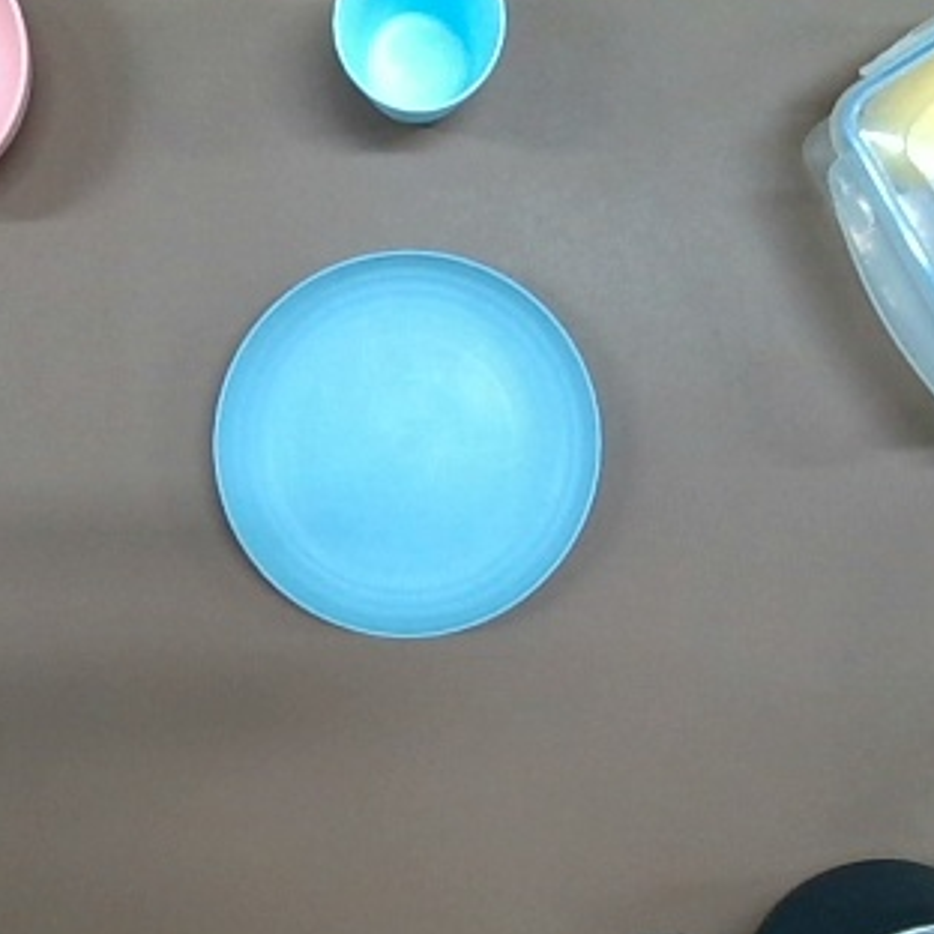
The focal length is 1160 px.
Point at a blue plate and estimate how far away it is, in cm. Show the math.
Pixel: (405, 417)
Edges: (408, 252), (408, 636)
Apparent span = 636 - 252 = 384 px
Real span ≈ 20.2 cm
Distance from the camera = focal length × real span / apparent span = 1160 × 20.2 / 384 = 61.0 cm
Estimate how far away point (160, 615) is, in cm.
63.8
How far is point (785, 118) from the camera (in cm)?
58.8
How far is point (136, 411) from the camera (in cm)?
62.1
